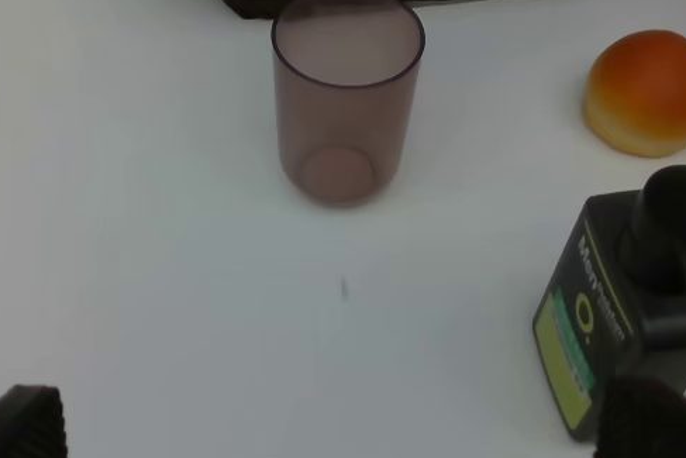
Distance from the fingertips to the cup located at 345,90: 24 cm.
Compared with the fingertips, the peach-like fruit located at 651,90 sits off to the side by 17 cm to the right.
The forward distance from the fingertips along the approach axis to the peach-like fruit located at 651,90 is 31 cm.
